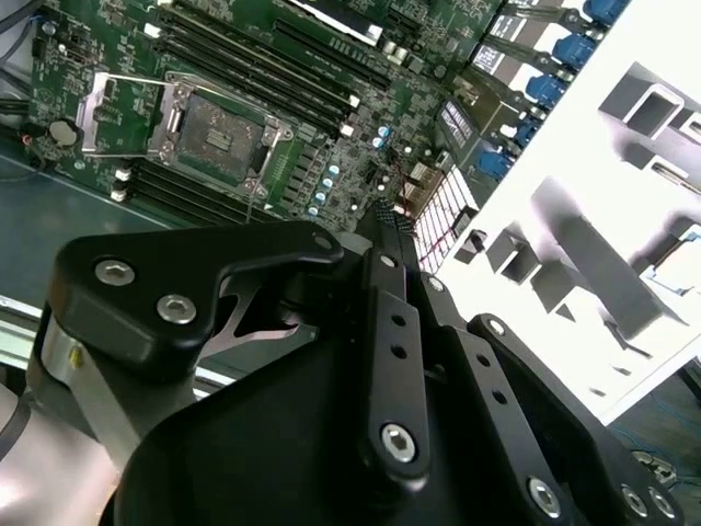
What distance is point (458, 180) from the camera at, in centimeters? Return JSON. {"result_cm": 28.9}
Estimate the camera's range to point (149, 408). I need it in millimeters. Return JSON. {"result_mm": 69}
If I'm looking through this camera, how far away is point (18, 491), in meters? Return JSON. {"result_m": 0.360}
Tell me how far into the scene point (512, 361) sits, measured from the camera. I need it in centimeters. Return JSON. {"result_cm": 10.6}
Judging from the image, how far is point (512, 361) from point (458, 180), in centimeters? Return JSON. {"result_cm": 20.2}
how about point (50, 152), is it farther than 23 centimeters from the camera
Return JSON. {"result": true}
